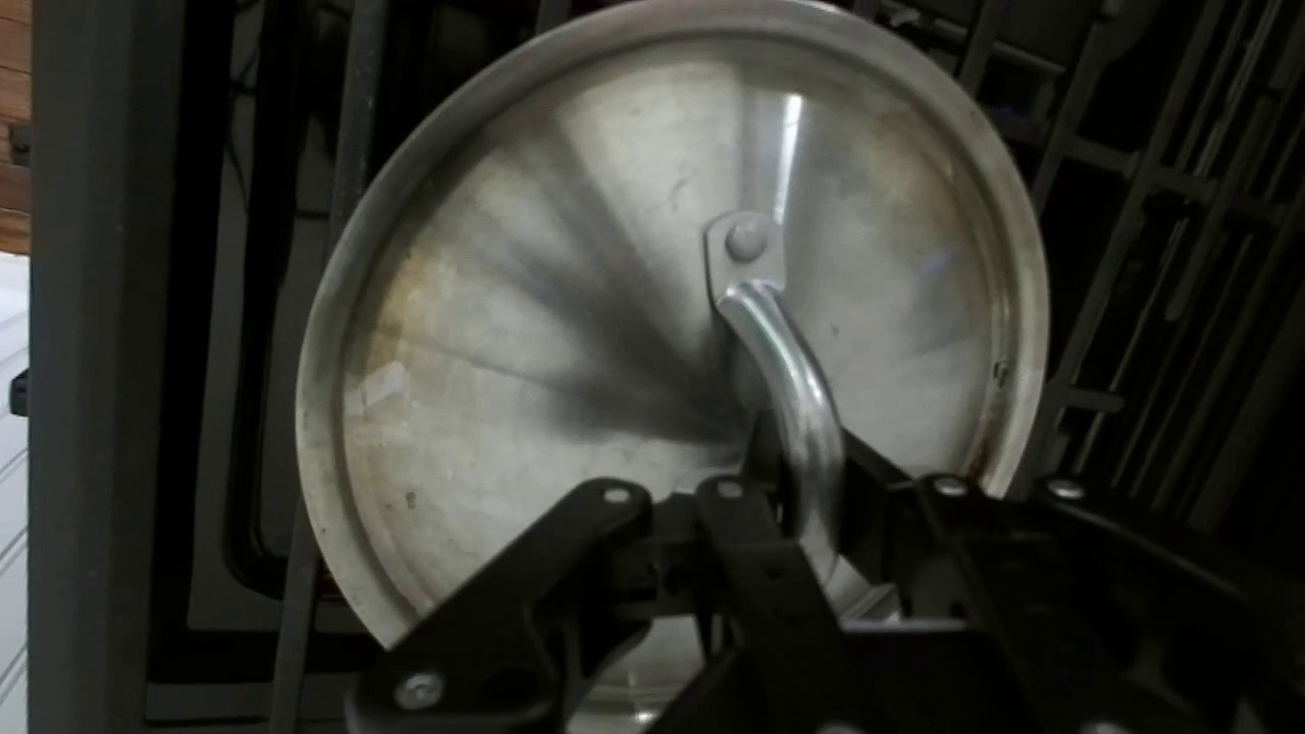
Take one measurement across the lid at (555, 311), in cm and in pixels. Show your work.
Real size ≈ 17.6 cm
Edges: (300, 375), (1026, 195)
Size in pixels = sqrt((1026 - 300)^2 + (375 - 195)^2) = 748 px
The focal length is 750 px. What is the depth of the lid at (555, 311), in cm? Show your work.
Distance from the camera = focal length * real size / size in pixels = 750 * 17.6 / 748 = 17.6 cm
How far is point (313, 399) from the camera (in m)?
0.160
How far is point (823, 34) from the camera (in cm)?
16.0
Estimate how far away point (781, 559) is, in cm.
10.0
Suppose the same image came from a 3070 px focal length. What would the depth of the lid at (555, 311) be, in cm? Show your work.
Distance from the camera = focal length * real size / size in pixels = 3070 * 17.6 / 748 = 72.2 cm
